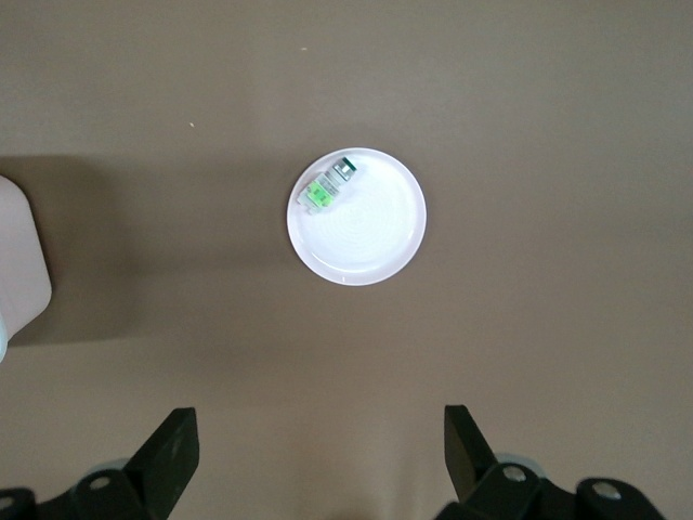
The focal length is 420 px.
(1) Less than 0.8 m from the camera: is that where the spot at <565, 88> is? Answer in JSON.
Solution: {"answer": true}
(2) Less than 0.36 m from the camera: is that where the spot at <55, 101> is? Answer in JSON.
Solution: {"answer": false}
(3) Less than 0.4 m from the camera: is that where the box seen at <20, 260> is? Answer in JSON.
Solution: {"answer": false}
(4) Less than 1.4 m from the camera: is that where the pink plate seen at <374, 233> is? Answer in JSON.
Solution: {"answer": true}
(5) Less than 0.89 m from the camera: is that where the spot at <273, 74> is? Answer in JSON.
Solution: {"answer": true}
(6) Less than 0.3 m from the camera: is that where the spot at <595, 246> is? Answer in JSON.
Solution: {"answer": false}
